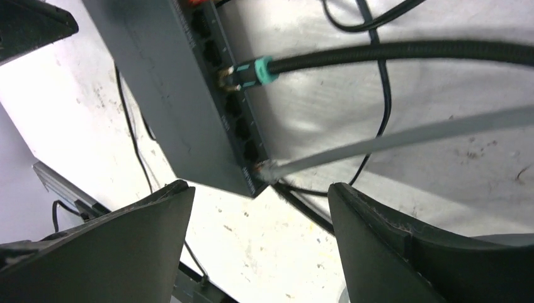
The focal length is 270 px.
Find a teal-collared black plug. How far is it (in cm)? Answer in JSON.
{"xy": [249, 75], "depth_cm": 13.1}
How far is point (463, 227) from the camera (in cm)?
14.3
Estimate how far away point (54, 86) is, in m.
0.35
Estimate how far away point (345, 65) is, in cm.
13.5
